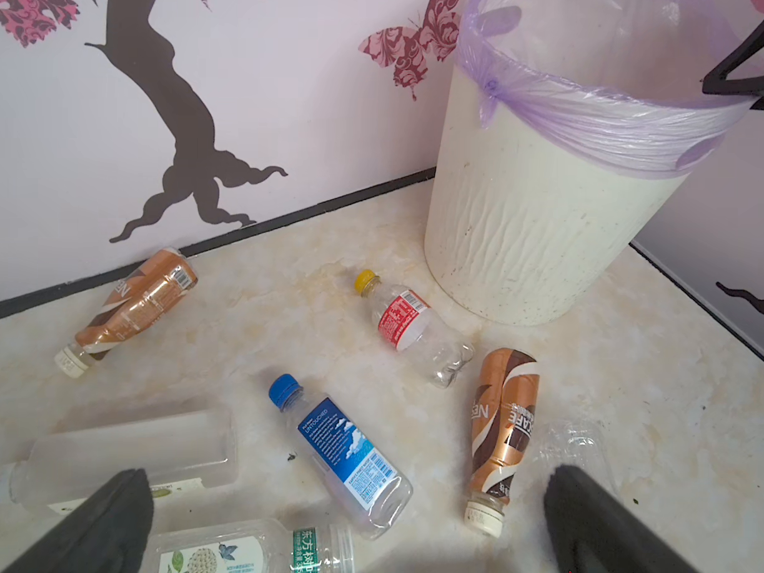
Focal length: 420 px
the frosted bottle @ x=365, y=482 side relative to gripper (left/right) ... Right
forward end effector travel left to the frosted bottle @ x=365, y=482 ... 180 millimetres
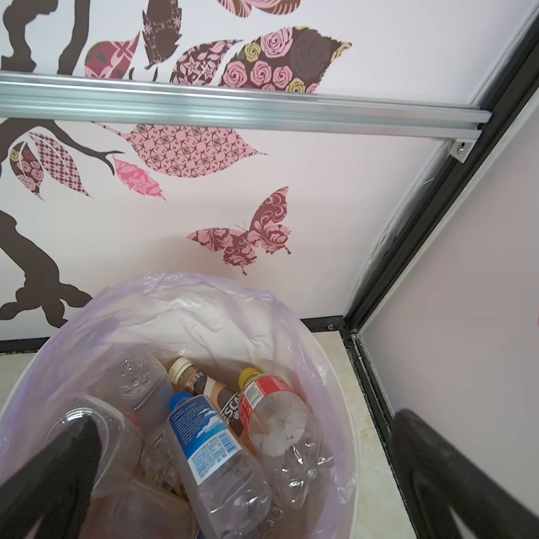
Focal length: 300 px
the plastic bottle @ x=227, y=489 side relative to gripper (left/right) ... Left
forward end effector travel left to the plastic bottle @ x=227, y=489 ... 71 millimetres
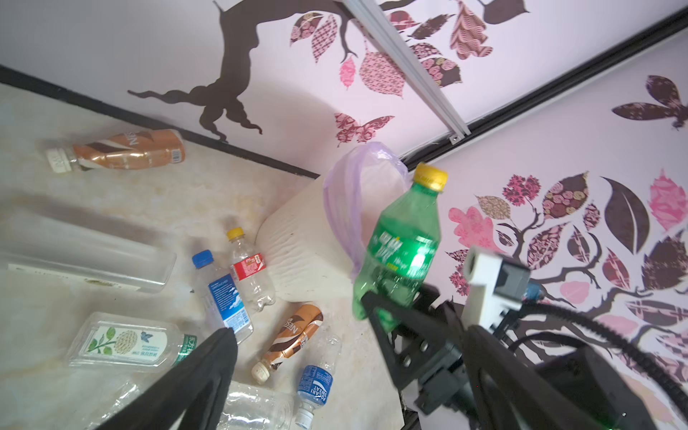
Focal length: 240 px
the yellow cap @ x=428, y=176 side relative to gripper (left/right) ... Right
forward end effector travel left to the yellow cap @ x=428, y=176 ... 140 millimetres
